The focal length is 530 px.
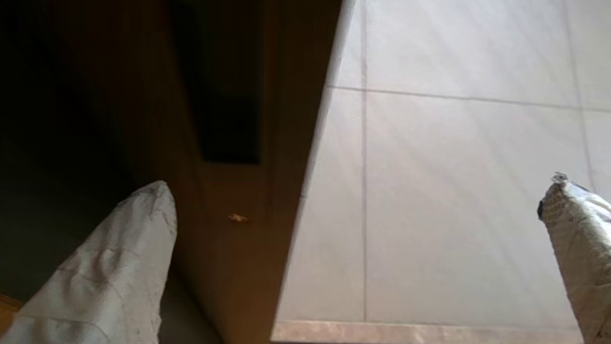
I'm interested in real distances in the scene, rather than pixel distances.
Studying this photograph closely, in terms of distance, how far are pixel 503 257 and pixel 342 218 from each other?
1.312ft

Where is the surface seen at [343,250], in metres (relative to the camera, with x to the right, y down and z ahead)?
(0.089, 0.186, 1.214)

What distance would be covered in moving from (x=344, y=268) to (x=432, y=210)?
262 millimetres

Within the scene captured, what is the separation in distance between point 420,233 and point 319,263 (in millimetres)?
255

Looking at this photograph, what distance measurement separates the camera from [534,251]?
1.243 metres

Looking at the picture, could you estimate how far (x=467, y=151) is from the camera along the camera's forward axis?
52.46 inches

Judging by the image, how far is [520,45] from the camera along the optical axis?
4.812ft

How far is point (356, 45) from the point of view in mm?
1391

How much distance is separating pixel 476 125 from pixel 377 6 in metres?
0.424

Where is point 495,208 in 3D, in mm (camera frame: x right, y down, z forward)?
(466, 92, 1279)

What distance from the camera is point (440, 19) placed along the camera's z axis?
1475 millimetres

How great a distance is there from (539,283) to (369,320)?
1.383 feet

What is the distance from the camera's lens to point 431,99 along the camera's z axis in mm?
1380

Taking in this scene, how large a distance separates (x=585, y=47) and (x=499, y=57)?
261 millimetres

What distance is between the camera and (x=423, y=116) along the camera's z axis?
1360 mm

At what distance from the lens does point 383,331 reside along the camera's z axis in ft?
3.758

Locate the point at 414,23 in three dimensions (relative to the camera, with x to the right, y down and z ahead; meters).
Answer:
(0.294, -0.395, 1.461)

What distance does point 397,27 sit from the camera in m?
1.452
